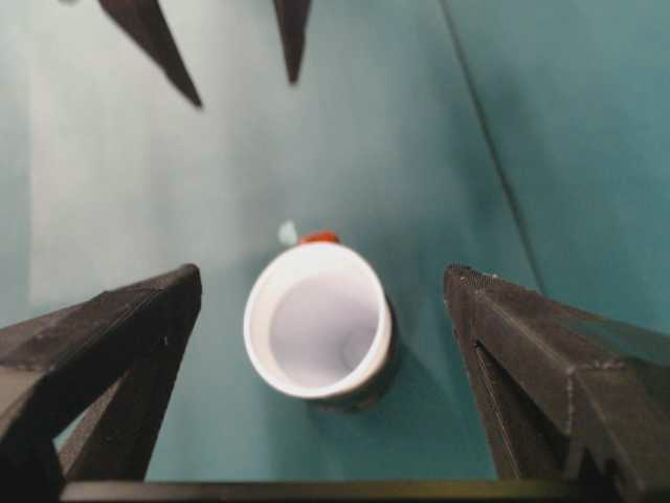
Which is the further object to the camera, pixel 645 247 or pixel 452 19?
pixel 452 19

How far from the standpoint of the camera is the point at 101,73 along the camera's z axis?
534mm

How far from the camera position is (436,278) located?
0.43 meters

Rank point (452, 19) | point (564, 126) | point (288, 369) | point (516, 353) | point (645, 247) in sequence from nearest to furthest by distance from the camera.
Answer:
1. point (516, 353)
2. point (288, 369)
3. point (645, 247)
4. point (564, 126)
5. point (452, 19)

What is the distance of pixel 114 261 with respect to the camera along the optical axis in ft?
1.53

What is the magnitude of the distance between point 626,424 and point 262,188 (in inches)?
16.96

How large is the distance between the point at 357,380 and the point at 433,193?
0.17m

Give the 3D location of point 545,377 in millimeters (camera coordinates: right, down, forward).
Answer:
(23, 11, 75)

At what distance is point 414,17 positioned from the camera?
0.52m

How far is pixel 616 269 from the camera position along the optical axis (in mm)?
421

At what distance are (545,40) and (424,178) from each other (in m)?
0.15

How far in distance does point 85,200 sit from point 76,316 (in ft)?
1.45

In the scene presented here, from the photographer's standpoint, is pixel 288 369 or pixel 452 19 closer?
pixel 288 369

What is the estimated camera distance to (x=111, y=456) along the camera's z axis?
3.69 inches

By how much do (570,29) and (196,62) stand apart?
11.58 inches

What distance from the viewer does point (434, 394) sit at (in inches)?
15.89

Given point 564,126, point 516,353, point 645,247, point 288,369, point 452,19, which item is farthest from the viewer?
point 452,19

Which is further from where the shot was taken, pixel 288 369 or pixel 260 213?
pixel 260 213

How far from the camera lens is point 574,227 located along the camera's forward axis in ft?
1.43

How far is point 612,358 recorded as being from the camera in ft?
0.23

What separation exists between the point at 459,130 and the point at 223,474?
0.29 metres

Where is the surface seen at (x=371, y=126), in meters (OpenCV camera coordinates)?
(0.017, -0.115, 0.484)

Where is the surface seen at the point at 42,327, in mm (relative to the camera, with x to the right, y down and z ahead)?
(-37, 5, 79)
